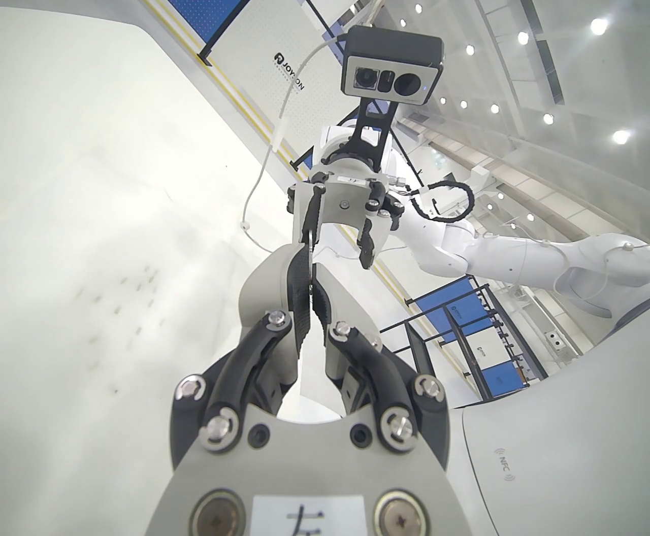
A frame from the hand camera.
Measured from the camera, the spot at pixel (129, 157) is 11.3 inches away.
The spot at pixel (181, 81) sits 18.6 inches from the camera.
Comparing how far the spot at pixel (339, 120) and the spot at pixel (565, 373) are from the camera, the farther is the spot at pixel (339, 120).
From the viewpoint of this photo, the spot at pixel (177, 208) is 12.6 inches away.
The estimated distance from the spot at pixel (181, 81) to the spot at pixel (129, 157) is 12.2 inches.
